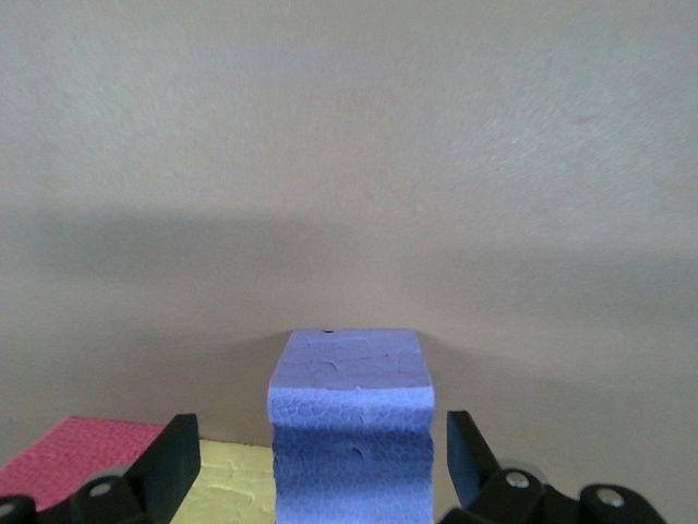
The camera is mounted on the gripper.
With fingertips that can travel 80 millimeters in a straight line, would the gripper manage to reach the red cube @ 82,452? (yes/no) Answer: No.
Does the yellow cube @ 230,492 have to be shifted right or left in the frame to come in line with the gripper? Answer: Right.
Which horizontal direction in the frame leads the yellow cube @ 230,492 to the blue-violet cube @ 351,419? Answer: Right.
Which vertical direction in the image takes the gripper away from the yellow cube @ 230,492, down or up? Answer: Up.
